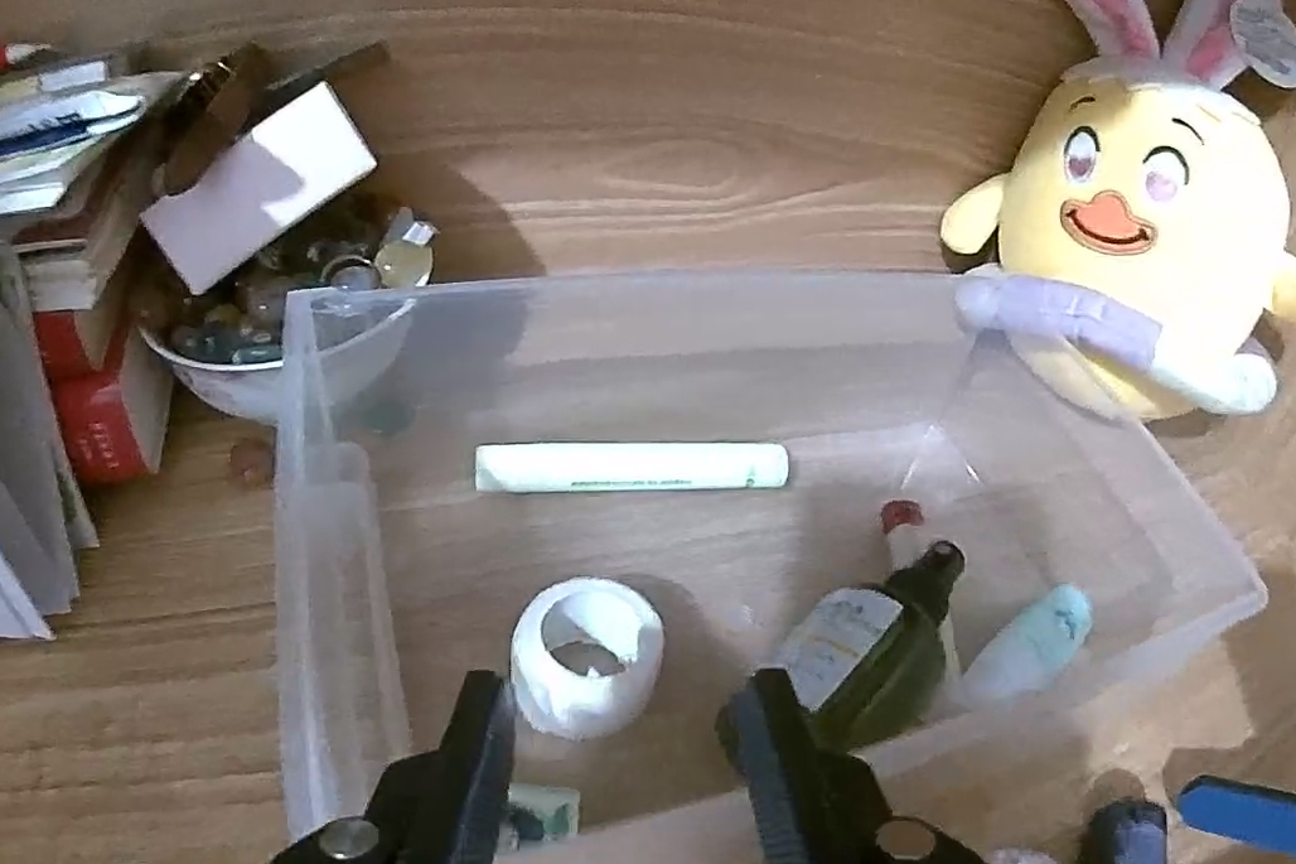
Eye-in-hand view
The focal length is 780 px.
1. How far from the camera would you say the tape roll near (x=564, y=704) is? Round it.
About 19 centimeters.
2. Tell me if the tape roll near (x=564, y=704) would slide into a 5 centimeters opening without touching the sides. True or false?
True.
